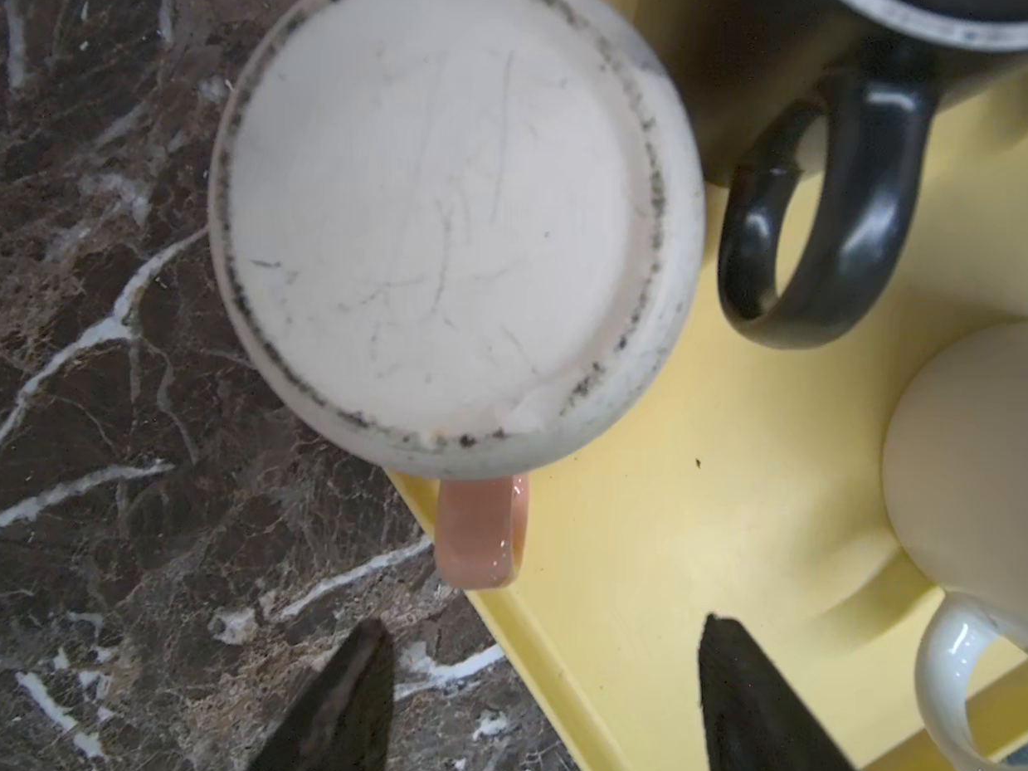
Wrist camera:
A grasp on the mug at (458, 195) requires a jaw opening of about 7.5 cm.
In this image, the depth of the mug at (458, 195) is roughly 8.3 cm.
